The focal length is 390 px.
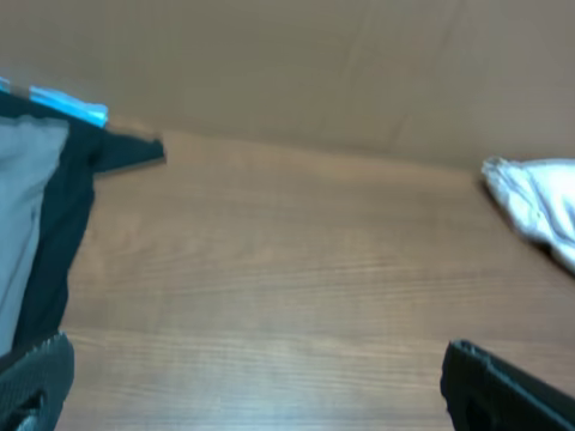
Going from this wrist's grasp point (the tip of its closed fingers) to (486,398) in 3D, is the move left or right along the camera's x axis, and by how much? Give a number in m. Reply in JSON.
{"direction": "right", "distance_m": 0.048}

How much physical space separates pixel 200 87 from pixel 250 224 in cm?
24.1

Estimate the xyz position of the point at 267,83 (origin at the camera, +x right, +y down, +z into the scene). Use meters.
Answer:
(-0.031, -0.204, 0.600)

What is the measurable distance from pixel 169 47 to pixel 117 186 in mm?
213

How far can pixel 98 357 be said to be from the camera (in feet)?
1.070

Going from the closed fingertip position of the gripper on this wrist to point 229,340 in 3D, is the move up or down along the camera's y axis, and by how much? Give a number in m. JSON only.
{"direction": "down", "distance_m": 0.087}

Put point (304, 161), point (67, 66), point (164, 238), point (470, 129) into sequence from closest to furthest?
point (164, 238) → point (67, 66) → point (304, 161) → point (470, 129)

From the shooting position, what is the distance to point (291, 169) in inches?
24.38

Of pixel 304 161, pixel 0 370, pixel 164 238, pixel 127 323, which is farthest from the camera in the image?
pixel 304 161

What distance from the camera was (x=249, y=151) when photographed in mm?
622

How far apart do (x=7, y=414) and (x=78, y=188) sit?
420 mm

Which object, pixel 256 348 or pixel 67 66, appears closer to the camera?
pixel 256 348

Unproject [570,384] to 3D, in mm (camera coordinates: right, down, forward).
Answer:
(313, 188, 449)

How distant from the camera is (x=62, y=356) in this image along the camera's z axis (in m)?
0.088

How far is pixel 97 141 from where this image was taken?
0.505 metres

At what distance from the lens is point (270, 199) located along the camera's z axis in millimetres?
548

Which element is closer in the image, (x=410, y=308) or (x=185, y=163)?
(x=410, y=308)

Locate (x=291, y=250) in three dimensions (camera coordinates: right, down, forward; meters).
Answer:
(0.004, 0.044, 0.485)

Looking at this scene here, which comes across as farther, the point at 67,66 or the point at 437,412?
the point at 67,66

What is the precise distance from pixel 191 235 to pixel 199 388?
183 mm

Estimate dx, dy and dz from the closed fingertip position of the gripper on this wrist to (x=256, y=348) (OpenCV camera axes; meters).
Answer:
(-0.022, 0.095, 0.280)

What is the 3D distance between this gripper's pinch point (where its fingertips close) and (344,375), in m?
0.316

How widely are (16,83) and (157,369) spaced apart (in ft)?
1.564

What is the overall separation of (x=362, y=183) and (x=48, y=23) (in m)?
0.503

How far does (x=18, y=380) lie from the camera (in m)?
0.071

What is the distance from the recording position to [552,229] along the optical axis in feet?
2.057

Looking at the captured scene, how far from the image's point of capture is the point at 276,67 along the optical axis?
1.920ft
